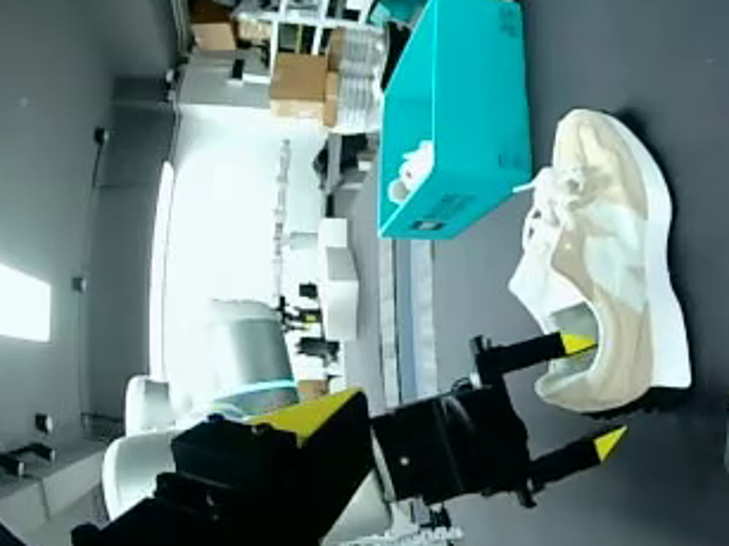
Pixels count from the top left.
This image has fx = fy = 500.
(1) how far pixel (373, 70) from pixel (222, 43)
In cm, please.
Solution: 267.4 centimetres
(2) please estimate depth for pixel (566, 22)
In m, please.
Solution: 0.531 metres
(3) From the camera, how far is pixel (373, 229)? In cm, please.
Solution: 188.2 centimetres
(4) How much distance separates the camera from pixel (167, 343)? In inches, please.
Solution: 193.8 inches
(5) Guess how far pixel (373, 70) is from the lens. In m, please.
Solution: 2.973 metres
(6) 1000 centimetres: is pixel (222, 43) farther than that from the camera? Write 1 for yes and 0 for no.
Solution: 0
